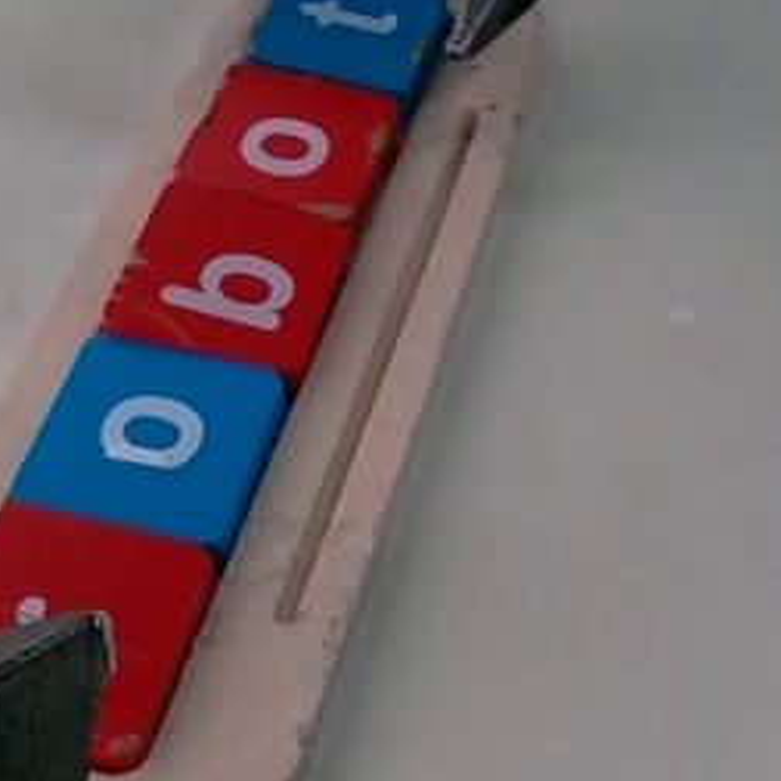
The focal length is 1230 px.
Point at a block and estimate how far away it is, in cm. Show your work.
Pixel: (156, 438)
Edges: (50, 411), (263, 468)
Apparent size = √((263 - 50)² + (468 - 411)²) = 220 px
Physical size ≈ 3.3 cm
Depth = focal length × physical size / apparent size = 1230 × 3.3 / 220 = 18.4 cm
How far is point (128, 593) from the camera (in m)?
0.166
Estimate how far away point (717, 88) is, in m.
0.242
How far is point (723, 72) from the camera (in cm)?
24.4
